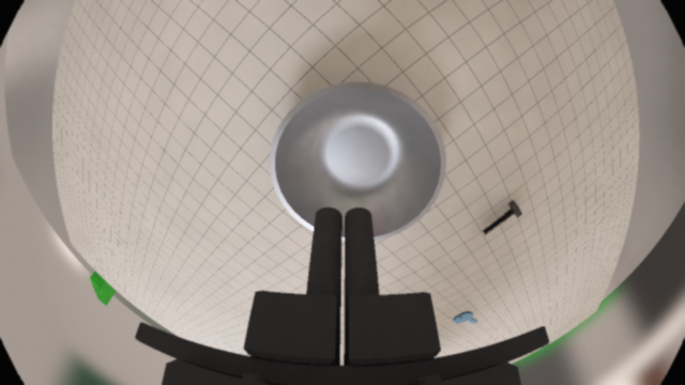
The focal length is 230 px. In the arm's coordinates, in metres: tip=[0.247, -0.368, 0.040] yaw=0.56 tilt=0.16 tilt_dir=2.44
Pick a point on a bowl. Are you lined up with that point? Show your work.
Bowl: at (359, 156)
Spot straight below the gripper: (348, 155)
Offset right in the image ~ 0.007 m
Offset up in the image ~ -0.001 m
Image right, in the arm's axes = (cos(yaw), sin(yaw)) = (cos(0.56), sin(0.56)) = (0.847, 0.531)
Image up, in the arm's axes = (-sin(yaw), cos(yaw)) = (-0.531, 0.847)
Move = offset right * image right + offset up * image up = 0.007 * (0.847, 0.531) + (-0.001) * (-0.531, 0.847) = (0.006, 0.003) m
Target = tip + move = (0.247, -0.368) + (0.006, 0.003) = (0.253, -0.365) m
Length of the move = sqrt(0.006**2 + 0.003**2) = 0.007 m
Lined up (within 0.02 m)? 0.007 < 0.02, so yes
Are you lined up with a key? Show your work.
Key: at (465, 317)
Spot straight below the gripper: (348, 155)
Offset right in the image ~ 0.158 m
Offset up in the image ~ -0.211 m
Image right, in the arm's axes = (cos(yaw), sin(yaw)) = (cos(0.56), sin(0.56)) = (0.847, 0.531)
Image up, in the arm's axes = (-sin(yaw), cos(yaw)) = (-0.531, 0.847)
Move = offset right * image right + offset up * image up = 0.158 * (0.847, 0.531) + (-0.211) * (-0.531, 0.847) = (0.246, -0.095) m
Target = tip + move = (0.247, -0.368) + (0.246, -0.095) = (0.493, -0.463) m
Length of the move = sqrt(0.246**2 + (-0.095)**2) = 0.264 m
Lined up (within 0.02 m)? 0.264 >= 0.02, so no
